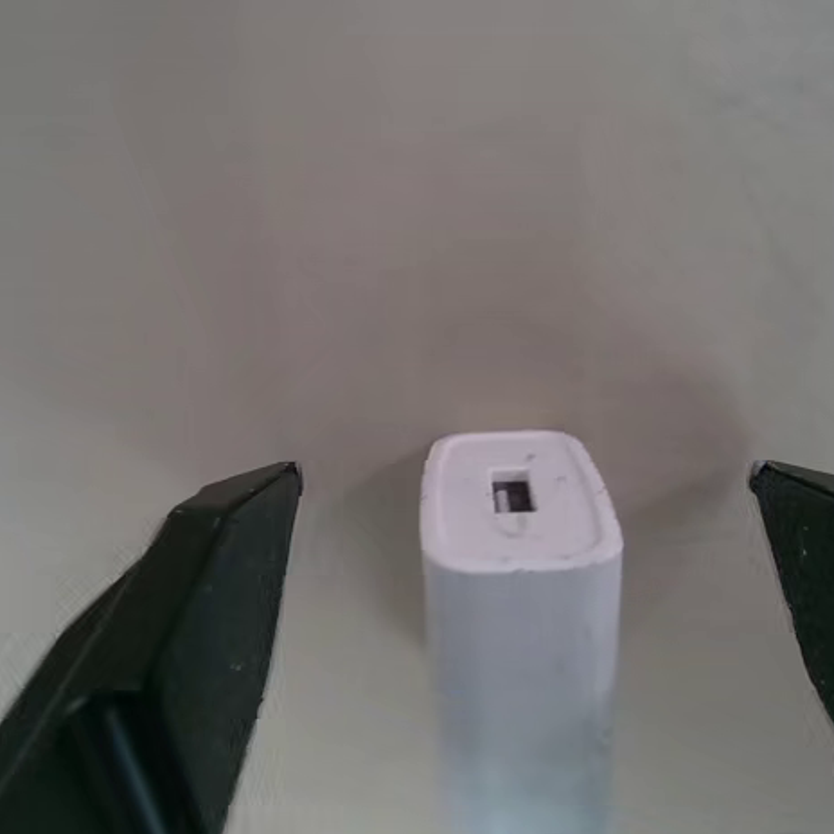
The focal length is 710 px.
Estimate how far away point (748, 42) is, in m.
0.083
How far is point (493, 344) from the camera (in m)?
0.100
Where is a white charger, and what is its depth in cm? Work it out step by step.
Pixel: (520, 592)
Opposite edges: (430, 651), (618, 638)
Size in pixels = sqrt((618 - 430)**2 + (651 - 638)**2) = 188 px
True size ~ 2.3 cm
Distance from the camera = focal length * true size / size in pixels = 710 * 2.3 / 188 = 8.7 cm
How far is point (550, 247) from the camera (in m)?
0.093
